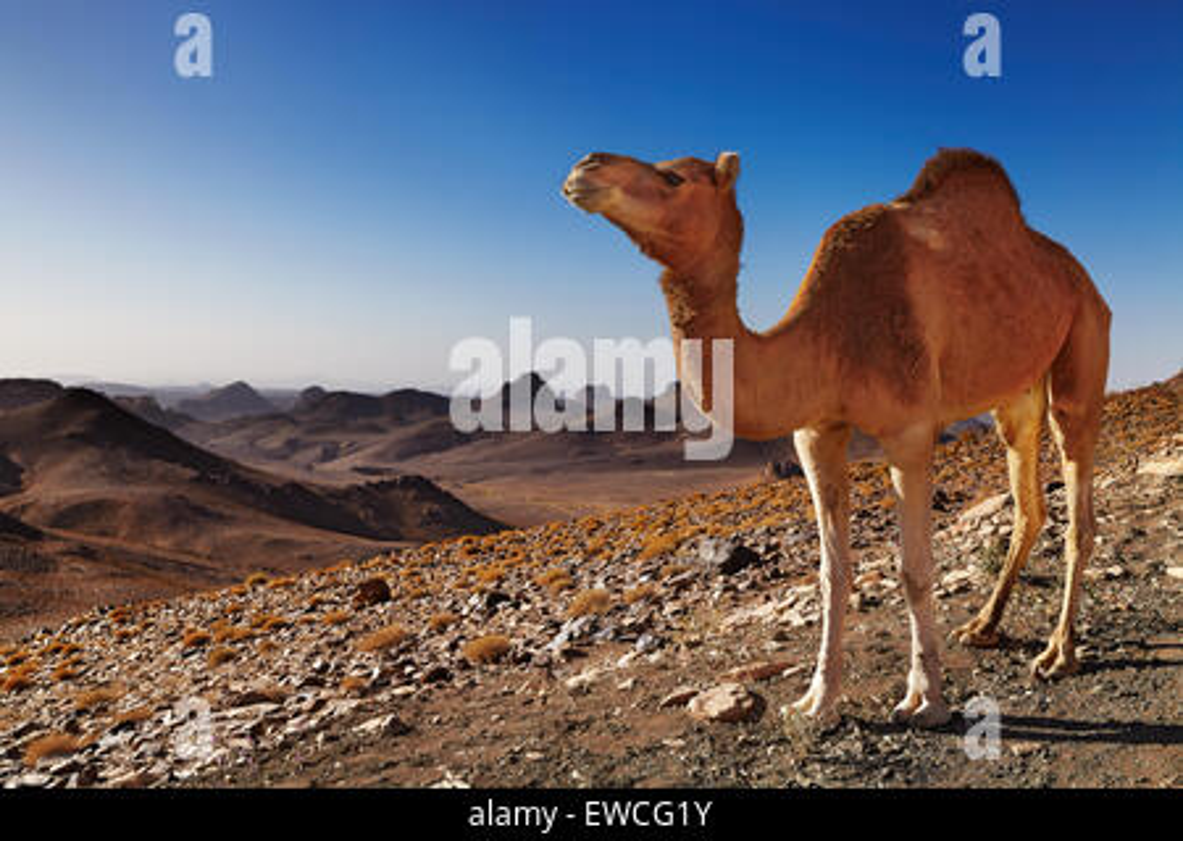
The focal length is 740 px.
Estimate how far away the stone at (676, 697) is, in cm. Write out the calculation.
Edges: (662, 708), (696, 686)
True size ≈ 28.2 cm
Size in the image = √((696 - 662)² + (708 - 686)²) = 40 px
Depth = focal length × true size / size in the image = 740 × 28.2 / 40 = 521.7 cm
